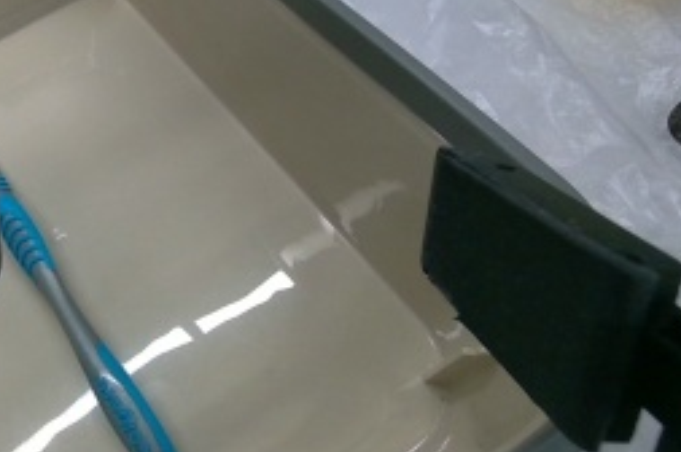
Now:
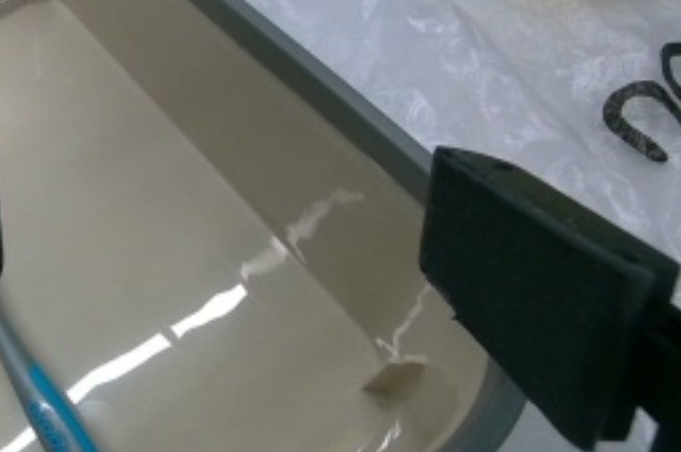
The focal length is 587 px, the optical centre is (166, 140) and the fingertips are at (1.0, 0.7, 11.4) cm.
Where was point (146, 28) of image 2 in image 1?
[217, 19]
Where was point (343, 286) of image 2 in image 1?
[400, 275]
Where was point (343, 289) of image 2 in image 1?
[400, 278]
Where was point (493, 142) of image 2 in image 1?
[558, 145]
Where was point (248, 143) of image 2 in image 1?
[313, 131]
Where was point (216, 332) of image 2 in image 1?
[272, 316]
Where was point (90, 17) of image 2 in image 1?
[149, 8]
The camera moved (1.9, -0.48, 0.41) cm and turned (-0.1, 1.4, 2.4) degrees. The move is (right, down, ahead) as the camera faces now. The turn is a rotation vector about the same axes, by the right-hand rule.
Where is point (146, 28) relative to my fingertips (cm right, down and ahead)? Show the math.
Same point in image 1: (217, 19)
Lens distortion: small
With the camera's turn undone = (217, 19) rotated by (0.1, -1.4, -2.4) degrees = (197, 16)
Parallax in x = 197 - 146 = 51 px
Pixels from centre = 197 - 166 = 31 px
Depth = (focal length × move right - pixels from centre × move ahead) / parallax = (587 × 1.9 - 31 × 0.41) / 51 = (1115.3 - 12.71) / 51 = 1102.59 / 51 = 21.6 cm
Right of the camera = (x - centre x) × depth / focal length = (146 - 166) × 21.6 / 587 = -0.7 cm
Down from the camera = (y - centre y) × depth / focal length = (28 - 140) × 21.6 / 587 = -4.1 cm
From the fingertips = (right, down, depth) - fingertips = (-0.7, -4.1, 21.6) - (1.0, 0.7, 11.4) = (-1.7, -4.8, 10.2) cm
If I closed now, would that point be between the fingertips? no
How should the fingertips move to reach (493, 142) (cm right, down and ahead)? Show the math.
Same point in image 1: (558, 145)
Lens distortion: small
With the camera's turn undone = (558, 145) rotated by (0.1, -1.4, -2.4) degrees = (537, 128)
Parallax in x = 537 - 493 = 44 px
Pixels from centre = 537 - 166 = 371 px
Depth = (focal length × move right - pixels from centre × move ahead) / parallax = (587 × 1.9 - 371 × 0.41) / 44 = (1115.3 - 152.11) / 44 = 963.19 / 44 = 21.9 cm
Right of the camera = (x - centre x) × depth / focal length = (493 - 166) × 21.9 / 587 = 12.2 cm
Down from the camera = (y - centre y) × depth / focal length = (142 - 140) × 21.9 / 587 = 0.1 cm
From the fingertips = (right, down, depth) - fingertips = (12.2, 0.1, 21.9) - (1.0, 0.7, 11.4) = (11.2, -0.6, 10.5) cm
If I closed now, would that point be between the fingertips? no
